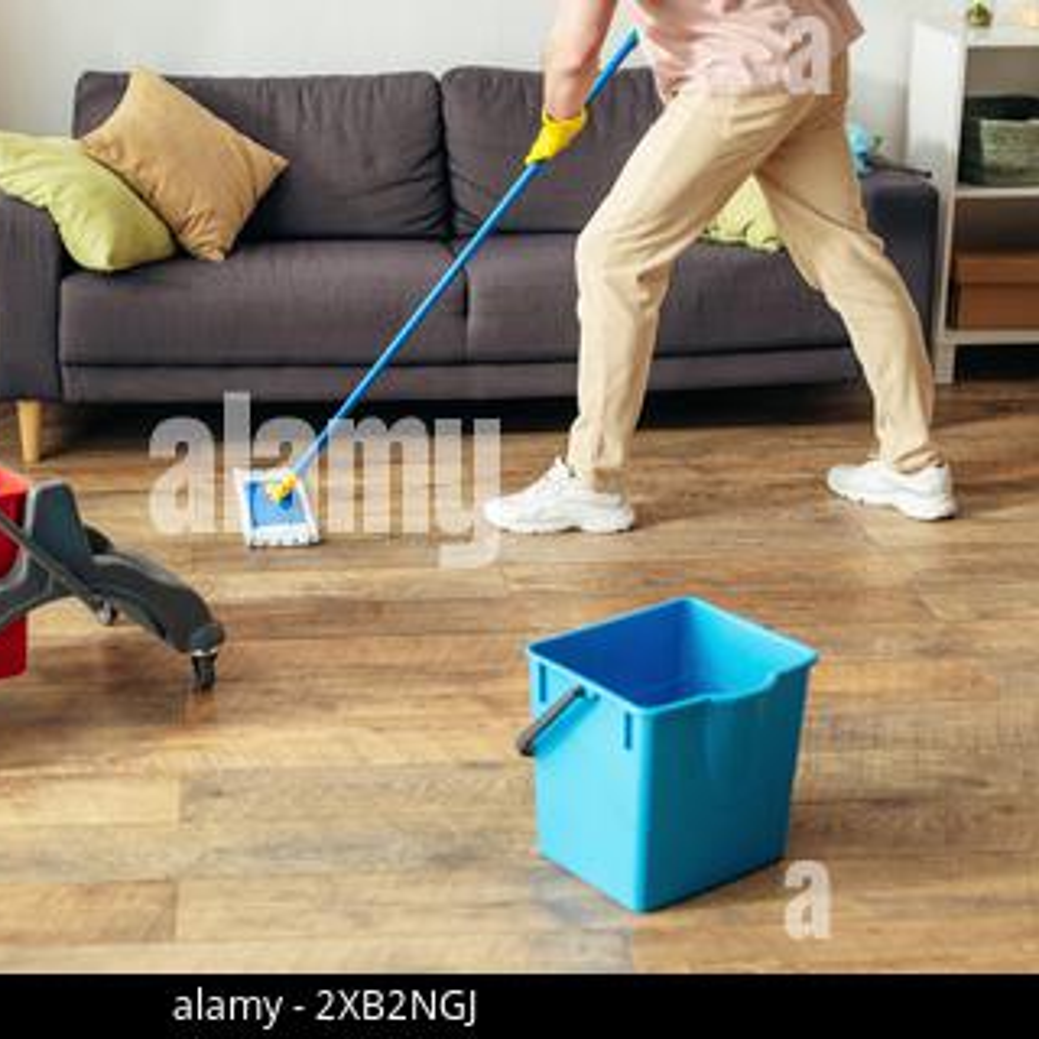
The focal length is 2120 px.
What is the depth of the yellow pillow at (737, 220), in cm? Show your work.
Opposite edges: (702, 236), (780, 237)
Physical span ≈ 15.3 cm
Span in pixels = √((780 − 702)² + (237 − 236)²) = 78 px
Distance from the camera = focal length × physical span / span in pixels = 2120 × 15.3 / 78 = 415.8 cm
